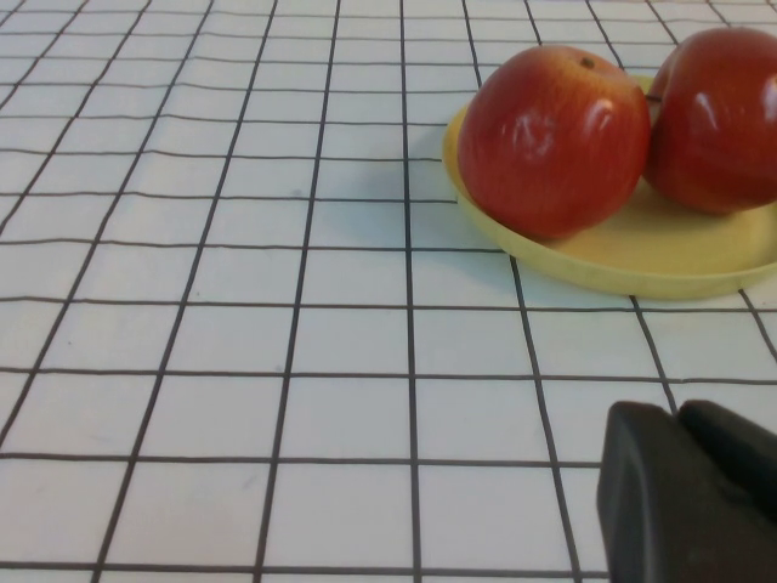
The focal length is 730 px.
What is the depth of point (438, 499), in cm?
24.4
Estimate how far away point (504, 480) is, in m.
0.250
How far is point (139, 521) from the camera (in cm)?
23.8
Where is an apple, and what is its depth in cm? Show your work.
Location: (554, 136)
Edge pixels: (510, 229), (597, 56)
Apparent span = √((597 - 510)² + (229 - 56)²) = 194 px
Physical span ≈ 8.0 cm
Depth = focal length · physical span / apparent span = 730 · 8.0 / 194 = 30.1 cm
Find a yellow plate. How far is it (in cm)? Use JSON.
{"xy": [657, 249], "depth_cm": 34.0}
